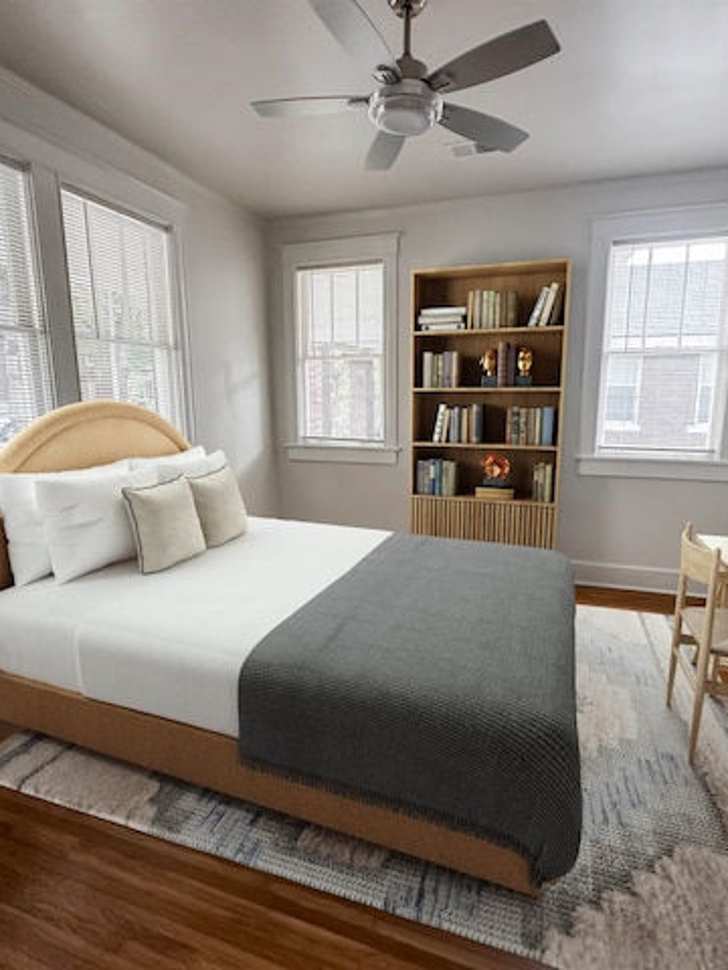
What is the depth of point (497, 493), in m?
3.658
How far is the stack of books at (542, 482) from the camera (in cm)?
354.1
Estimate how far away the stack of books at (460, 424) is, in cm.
368.4
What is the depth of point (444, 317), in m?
3.564
